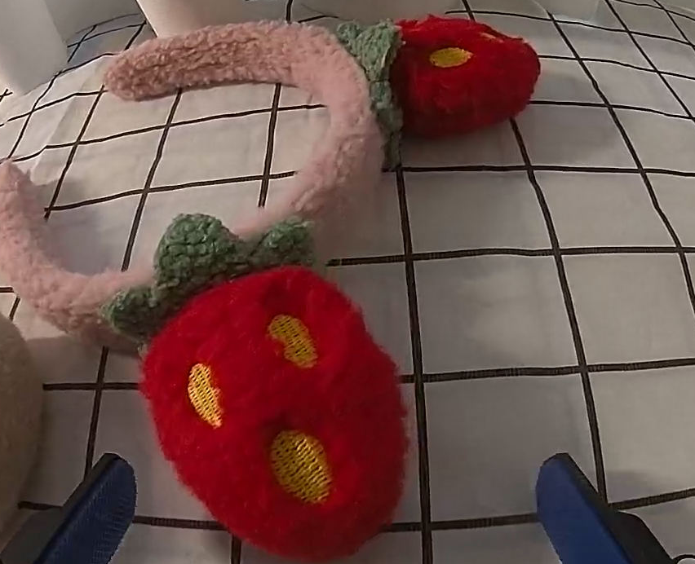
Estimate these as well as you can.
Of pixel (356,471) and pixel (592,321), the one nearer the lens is pixel (356,471).
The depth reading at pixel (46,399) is 0.140 metres.
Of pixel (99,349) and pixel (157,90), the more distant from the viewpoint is pixel (157,90).
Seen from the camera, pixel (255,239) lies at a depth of 0.130 metres.
